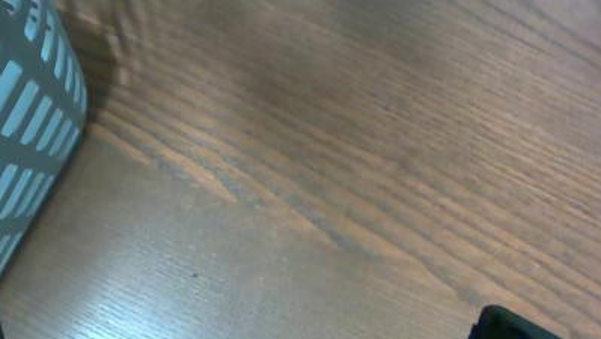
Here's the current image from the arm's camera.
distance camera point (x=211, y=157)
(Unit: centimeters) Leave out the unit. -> 33.2
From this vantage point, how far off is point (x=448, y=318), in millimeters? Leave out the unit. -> 345
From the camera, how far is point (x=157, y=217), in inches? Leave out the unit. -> 12.6
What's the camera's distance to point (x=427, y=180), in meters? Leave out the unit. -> 0.355
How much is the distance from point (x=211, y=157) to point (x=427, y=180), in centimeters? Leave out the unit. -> 15.0
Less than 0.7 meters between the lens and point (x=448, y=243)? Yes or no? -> yes
